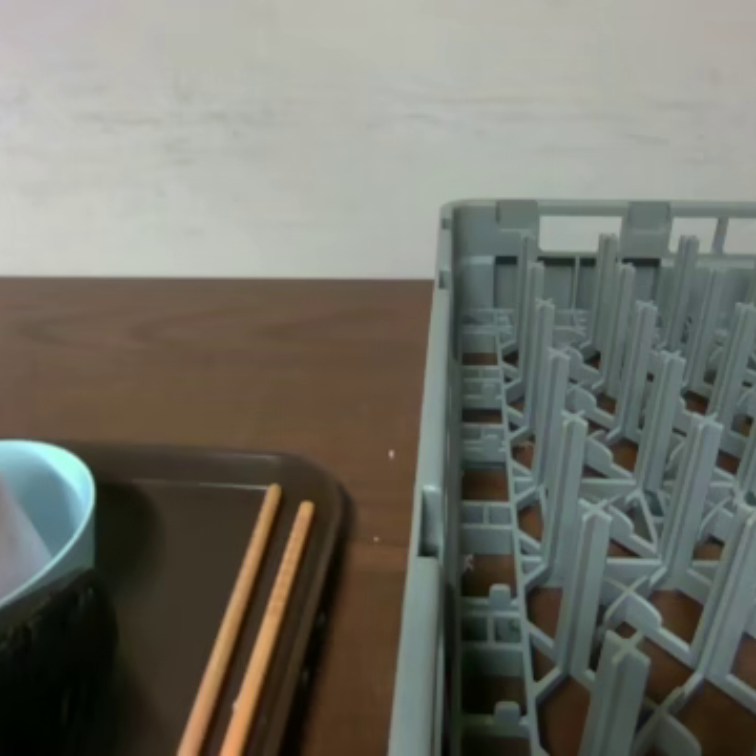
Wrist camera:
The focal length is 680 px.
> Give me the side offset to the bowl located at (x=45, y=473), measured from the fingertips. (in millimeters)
Looks like 180 millimeters left.
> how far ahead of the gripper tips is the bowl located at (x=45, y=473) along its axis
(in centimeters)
19.5 centimeters from the fingertips.
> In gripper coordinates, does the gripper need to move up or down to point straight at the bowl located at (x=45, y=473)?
It's down.
